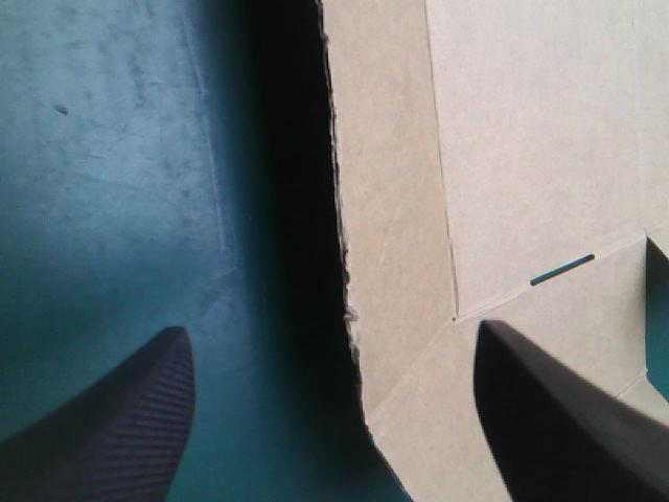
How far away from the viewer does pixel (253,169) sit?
Approximately 7.8 inches
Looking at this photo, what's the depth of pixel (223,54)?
Approximately 7.4 inches
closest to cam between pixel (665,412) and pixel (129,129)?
Pixel (129,129)
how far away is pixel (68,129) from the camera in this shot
Approximately 6.4 inches
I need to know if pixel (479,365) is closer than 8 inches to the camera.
Yes
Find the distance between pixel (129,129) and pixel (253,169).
Approximately 1.8 inches
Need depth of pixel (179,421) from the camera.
Approximately 4.3 inches
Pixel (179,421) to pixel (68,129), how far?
Approximately 4.0 inches
